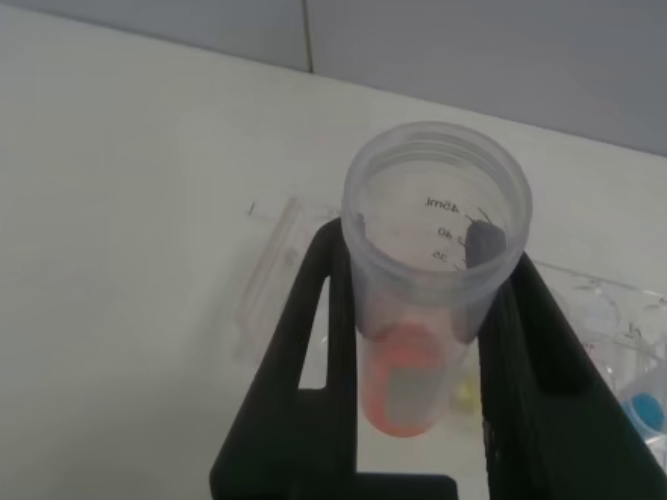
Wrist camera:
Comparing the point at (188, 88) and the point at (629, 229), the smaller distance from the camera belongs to the point at (629, 229).
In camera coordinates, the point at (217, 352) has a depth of 31.4 cm.
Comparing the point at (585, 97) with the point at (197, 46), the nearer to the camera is the point at (585, 97).
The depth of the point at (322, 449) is 7.0 cm.
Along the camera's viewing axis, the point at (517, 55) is 35.7 cm out.
